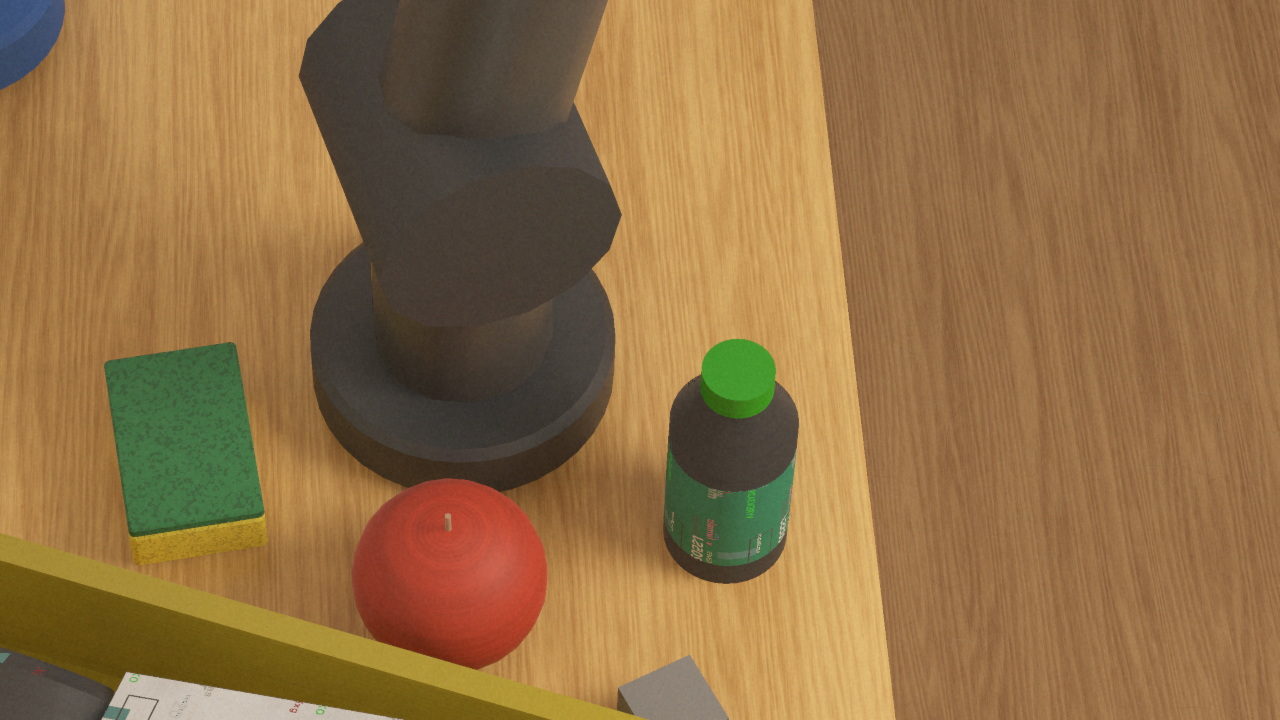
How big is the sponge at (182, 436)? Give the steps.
Real size: about 9.3 cm
Edge pixels: (170, 351), (201, 555)
Size in the image = sqrt((201 - 170)^2 + (555 - 351)^2) = 206 px
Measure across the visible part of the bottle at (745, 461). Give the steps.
Real size: about 5.2 cm
Edge pixels: (667, 456), (794, 465)
Size in the image = sqrt((794 - 667)^2 + (465 - 456)^2) = 127 px
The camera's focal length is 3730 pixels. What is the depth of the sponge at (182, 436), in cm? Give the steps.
Depth = focal length * real size / size in the image = 3730 * 9.3 / 206 = 168.4 cm
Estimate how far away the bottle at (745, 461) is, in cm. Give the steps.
Depth = focal length * real size / size in the image = 3730 * 5.2 / 127 = 152.7 cm
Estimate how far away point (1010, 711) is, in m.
2.262
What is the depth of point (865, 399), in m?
2.386
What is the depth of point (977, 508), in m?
2.342
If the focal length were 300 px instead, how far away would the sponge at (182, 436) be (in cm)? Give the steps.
Depth = focal length * real size / size in the image = 300 * 9.3 / 206 = 13.5 cm
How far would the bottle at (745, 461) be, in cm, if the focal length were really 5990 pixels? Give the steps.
Depth = focal length * real size / size in the image = 5990 * 5.2 / 127 = 245.3 cm
